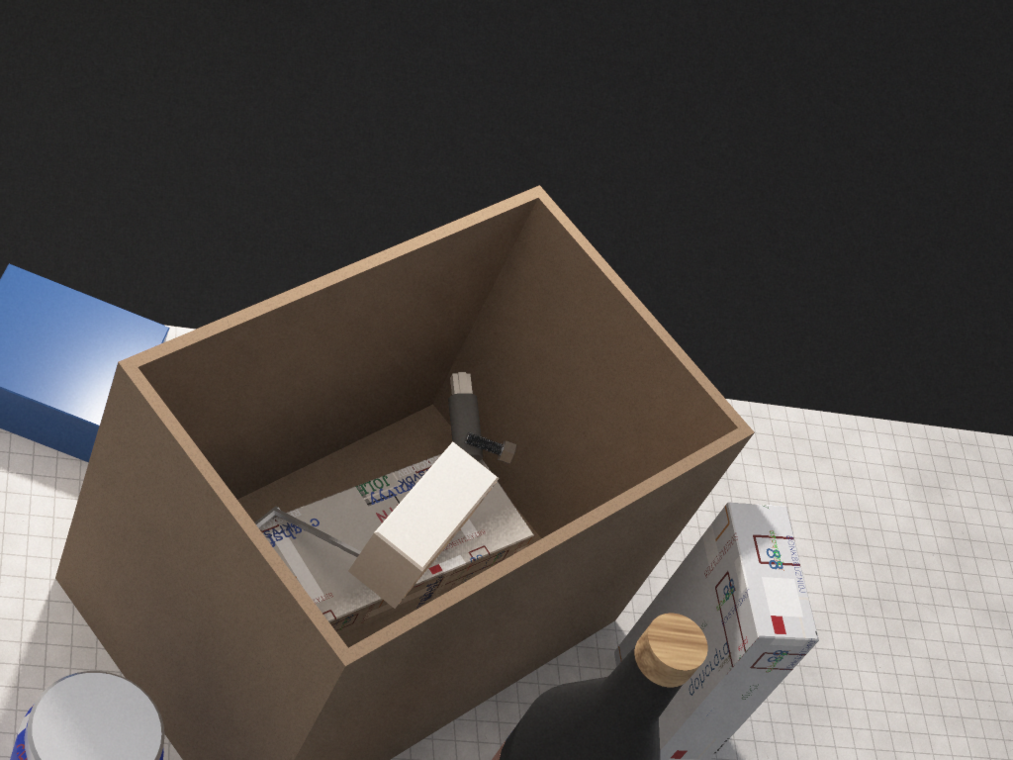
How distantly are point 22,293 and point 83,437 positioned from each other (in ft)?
0.340

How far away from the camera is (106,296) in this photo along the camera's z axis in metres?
2.140

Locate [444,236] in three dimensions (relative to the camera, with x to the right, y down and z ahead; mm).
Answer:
(-36, -83, 1133)

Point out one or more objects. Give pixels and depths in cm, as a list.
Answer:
- block (422, 524): 107.5 cm

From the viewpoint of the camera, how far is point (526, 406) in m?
1.261

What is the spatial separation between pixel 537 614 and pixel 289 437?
20.4 cm

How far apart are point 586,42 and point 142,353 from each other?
1.716 metres

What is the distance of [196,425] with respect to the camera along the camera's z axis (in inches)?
43.84

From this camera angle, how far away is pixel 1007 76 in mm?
2912

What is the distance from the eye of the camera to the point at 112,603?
1.124 meters

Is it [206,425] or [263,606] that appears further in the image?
[206,425]

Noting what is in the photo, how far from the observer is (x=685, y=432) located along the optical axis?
1156 mm

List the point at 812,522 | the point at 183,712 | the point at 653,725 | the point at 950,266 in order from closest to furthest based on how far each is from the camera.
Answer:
the point at 653,725, the point at 183,712, the point at 812,522, the point at 950,266

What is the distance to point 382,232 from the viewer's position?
2326 millimetres

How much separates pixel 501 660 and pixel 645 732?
0.211 m

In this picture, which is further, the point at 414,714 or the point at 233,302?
the point at 233,302

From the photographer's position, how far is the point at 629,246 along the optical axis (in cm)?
244.6

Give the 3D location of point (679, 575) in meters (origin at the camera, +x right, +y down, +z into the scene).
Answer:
(0.104, 0.118, 1.188)
